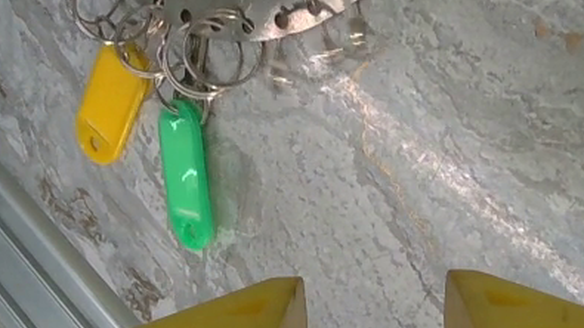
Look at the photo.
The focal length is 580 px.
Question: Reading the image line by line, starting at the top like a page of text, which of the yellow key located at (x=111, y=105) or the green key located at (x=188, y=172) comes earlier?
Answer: the yellow key

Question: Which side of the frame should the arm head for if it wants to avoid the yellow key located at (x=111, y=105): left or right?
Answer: right

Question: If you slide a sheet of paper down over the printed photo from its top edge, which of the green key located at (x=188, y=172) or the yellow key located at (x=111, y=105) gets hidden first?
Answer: the yellow key

